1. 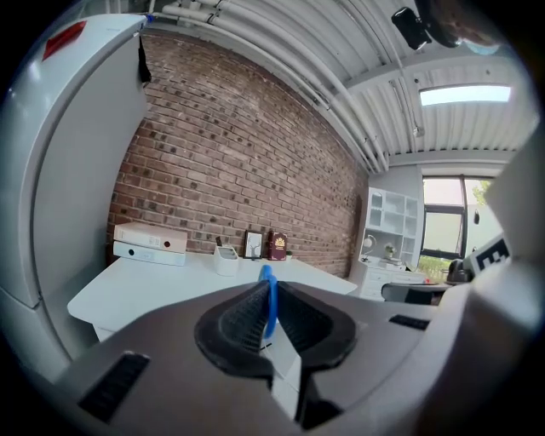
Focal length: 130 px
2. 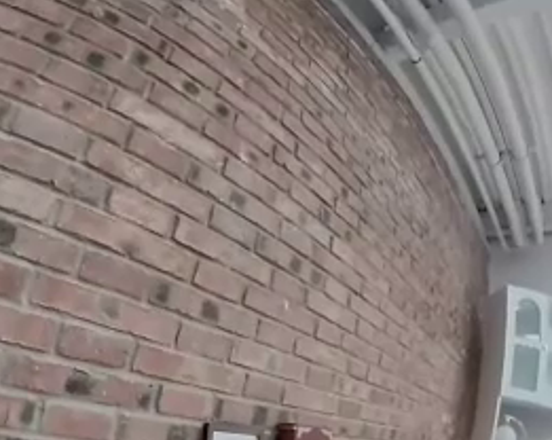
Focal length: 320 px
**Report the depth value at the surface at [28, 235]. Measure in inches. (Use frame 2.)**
Its depth is about 15.0 inches.

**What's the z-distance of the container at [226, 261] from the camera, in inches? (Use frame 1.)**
It's roughly 21.1 inches from the lens.

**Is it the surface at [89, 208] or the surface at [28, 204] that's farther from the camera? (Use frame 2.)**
It's the surface at [89, 208].

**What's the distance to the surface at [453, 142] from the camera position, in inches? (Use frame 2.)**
Its depth is about 78.8 inches.

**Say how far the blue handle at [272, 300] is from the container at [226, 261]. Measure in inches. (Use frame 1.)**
Approximately 19.5 inches.

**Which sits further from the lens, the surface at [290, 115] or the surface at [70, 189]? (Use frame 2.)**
the surface at [290, 115]

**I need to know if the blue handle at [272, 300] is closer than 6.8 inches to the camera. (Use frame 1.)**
yep

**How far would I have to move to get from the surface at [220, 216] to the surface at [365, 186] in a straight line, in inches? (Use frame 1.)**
Just about 114.9 inches.

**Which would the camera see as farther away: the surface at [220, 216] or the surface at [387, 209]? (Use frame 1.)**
the surface at [387, 209]

